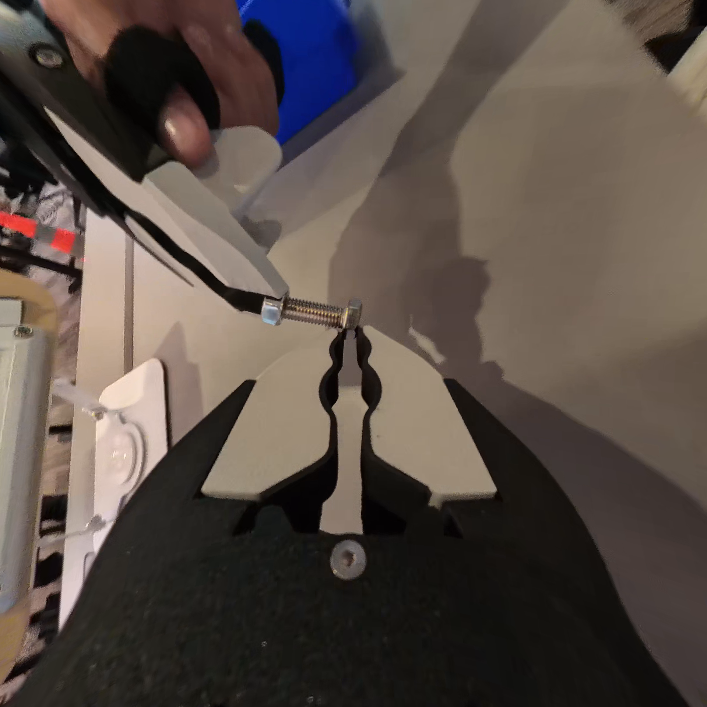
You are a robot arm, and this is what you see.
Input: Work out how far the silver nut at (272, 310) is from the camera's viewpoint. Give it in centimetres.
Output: I'd estimate 12.3 cm.
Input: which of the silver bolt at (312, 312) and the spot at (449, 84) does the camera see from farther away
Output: It would be the spot at (449, 84).
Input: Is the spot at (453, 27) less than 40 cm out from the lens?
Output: yes
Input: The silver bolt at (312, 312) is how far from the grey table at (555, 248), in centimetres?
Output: My estimate is 16.2 cm.
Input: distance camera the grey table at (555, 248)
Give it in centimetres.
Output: The camera is 18.5 cm from the grey table at (555, 248).
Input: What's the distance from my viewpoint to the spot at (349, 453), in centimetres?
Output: About 23.1 cm.
